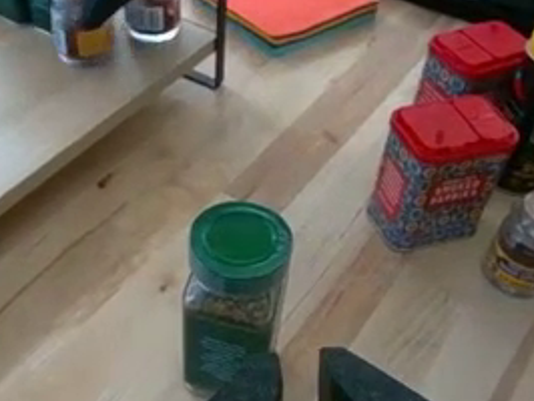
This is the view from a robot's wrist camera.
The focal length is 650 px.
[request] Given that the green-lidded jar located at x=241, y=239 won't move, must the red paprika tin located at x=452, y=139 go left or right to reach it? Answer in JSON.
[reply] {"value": "left"}
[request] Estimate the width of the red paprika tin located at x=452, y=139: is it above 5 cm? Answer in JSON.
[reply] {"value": true}
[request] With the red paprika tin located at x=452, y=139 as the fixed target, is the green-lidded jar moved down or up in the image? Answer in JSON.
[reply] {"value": "up"}
